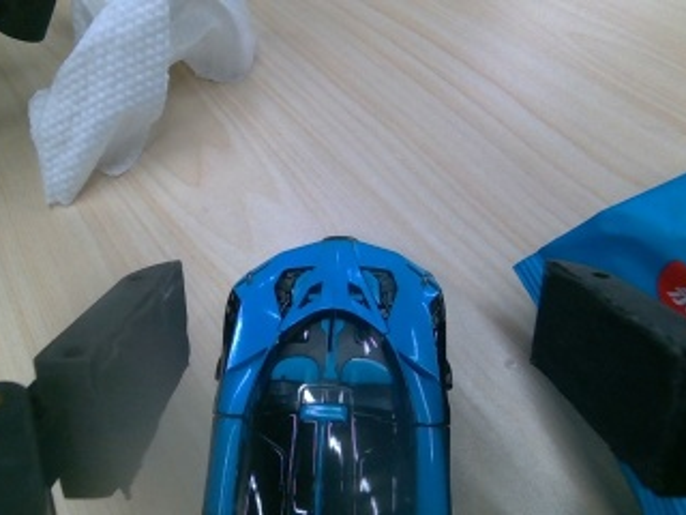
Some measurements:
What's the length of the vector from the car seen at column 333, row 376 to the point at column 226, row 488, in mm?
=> approximately 39 millimeters
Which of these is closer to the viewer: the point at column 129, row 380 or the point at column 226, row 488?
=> the point at column 129, row 380
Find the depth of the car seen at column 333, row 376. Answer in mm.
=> approximately 127 millimeters
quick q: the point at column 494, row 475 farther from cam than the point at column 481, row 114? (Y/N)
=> N
